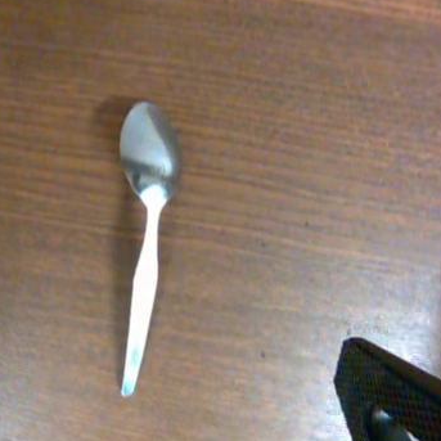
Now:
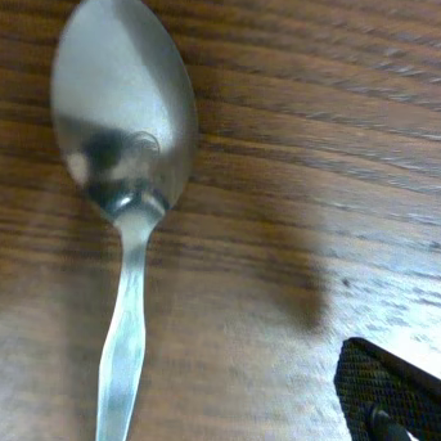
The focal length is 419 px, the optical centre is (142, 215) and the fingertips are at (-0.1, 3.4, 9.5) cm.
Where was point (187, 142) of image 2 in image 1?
[177, 170]
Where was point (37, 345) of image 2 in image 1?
[93, 284]
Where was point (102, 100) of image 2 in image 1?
[140, 148]
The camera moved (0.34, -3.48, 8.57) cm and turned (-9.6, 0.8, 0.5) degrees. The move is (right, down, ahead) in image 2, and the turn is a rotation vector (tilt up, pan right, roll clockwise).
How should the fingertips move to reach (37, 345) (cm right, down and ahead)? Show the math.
Match in image 1: (93, 284)
Lens distortion: small
With the camera's turn undone = (93, 284) rotated by (9.6, -0.8, -0.5) degrees = (88, 214)
Disparity in y = 214 - 345 = -131 px
Pixels from centre = 214 - 215 = -1 px
Depth = (focal length * move down - pixels from centre * move ahead) / disparity = (419 * (-3.48) - (-1) * 8.57) / (-131) = (-1458.12 - (-8.57)) / (-131) = -1449.55 / (-131) = 11.1 cm
Right of the camera = (x - centre x) * depth / focal length = (37 - 142) * 11.1 / 419 = -2.8 cm
Down from the camera = (y - centre y) * depth / focal length = (345 - 215) * 11.1 / 419 = 3.4 cm
From the fingertips = (right, down, depth) - fingertips = (-2.8, 3.4, 11.1) - (-0.1, 3.4, 9.5) = (-2.7, 0.0, 1.6) cm
Between the fingers? maybe
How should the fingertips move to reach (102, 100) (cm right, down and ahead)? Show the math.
Match in image 1: (140, 148)
Lens distortion: small
With the camera's turn undone = (140, 148) rotated by (9.6, -0.8, -0.5) degrees = (133, 73)
Disparity in x = 133 - 102 = 31 px
Pixels from centre = 133 - 142 = -9 px
Depth = (focal length * move right - pixels from centre * move ahead) / disparity = (419 * 0.34 - (-9) * 8.57) / 31 = (142.46 - (-77.13)) / 31 = 219.59 / 31 = 7.1 cm
Right of the camera = (x - centre x) * depth / focal length = (102 - 142) * 7.1 / 419 = -0.7 cm
Down from the camera = (y - centre y) * depth / focal length = (100 - 215) * 7.1 / 419 = -1.9 cm
From the fingertips = (right, down, depth) - fingertips = (-0.7, -1.9, 7.1) - (-0.1, 3.4, 9.5) = (-0.6, -5.3, -2.4) cm
Between the fingers? no
